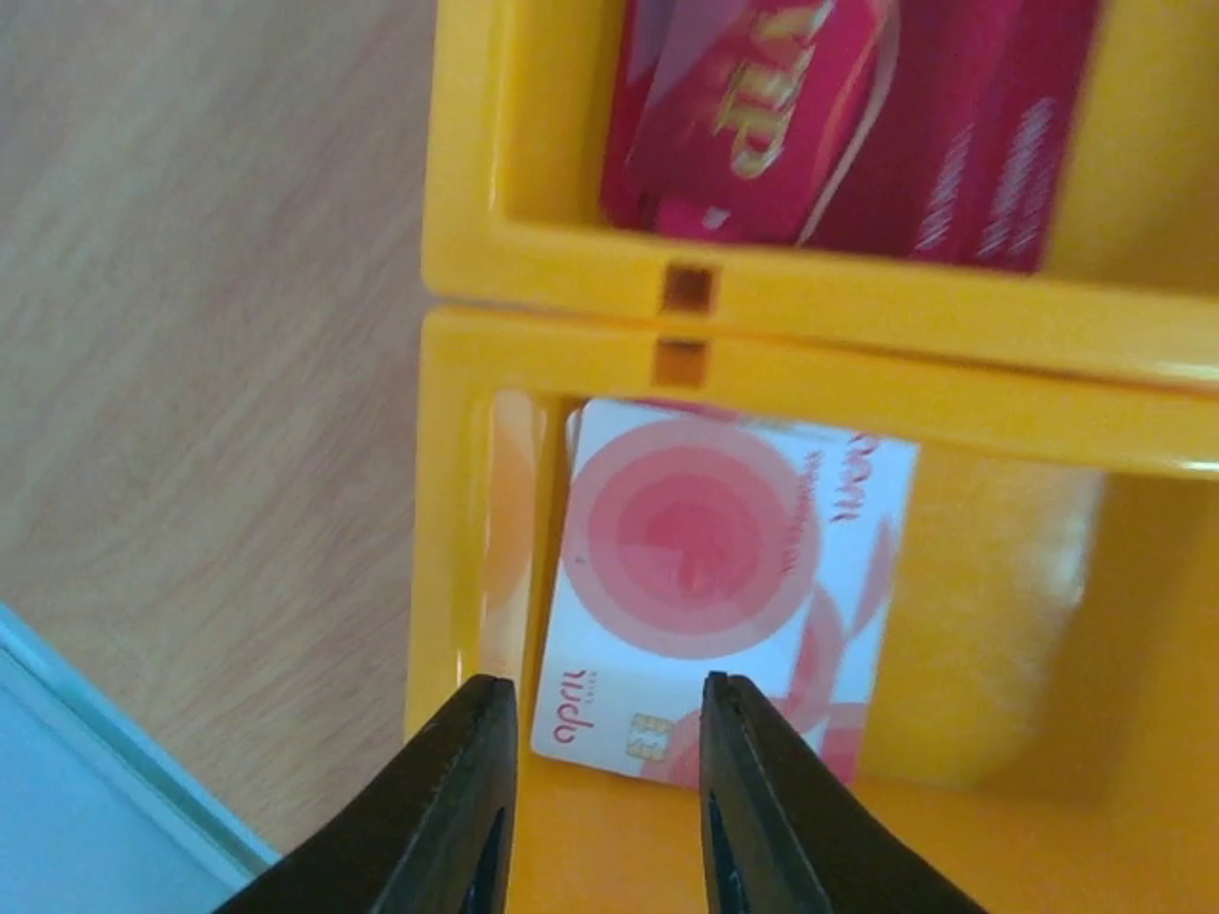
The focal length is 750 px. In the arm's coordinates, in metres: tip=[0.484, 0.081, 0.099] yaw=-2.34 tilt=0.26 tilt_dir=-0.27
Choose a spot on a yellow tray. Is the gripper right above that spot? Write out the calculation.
Yellow tray: pixel (1056, 709)
Going straight down, the gripper lands at: (650, 544)
Error right in the picture ≈ 0.095 m
Error up in the picture ≈ -0.043 m
Picture right, in the arm's axes = (cos(yaw), sin(yaw)) = (cos(-2.34), sin(-2.34)) = (-0.696, -0.718)
Picture up, in the arm's axes = (-sin(yaw), cos(yaw)) = (0.718, -0.696)
Move = error right * picture right + error up * picture up = 0.095 * (-0.696, -0.718) + (-0.043) * (0.718, -0.696) = (-0.097, -0.038) m
Target = tip + move = (0.484, 0.081) + (-0.097, -0.038) = (0.387, 0.043) m
Length of the move = sqrt((-0.097)^2 + (-0.038)^2) = 0.104 m
Lined up (within 0.02 m)? 0.104 >= 0.02, so no
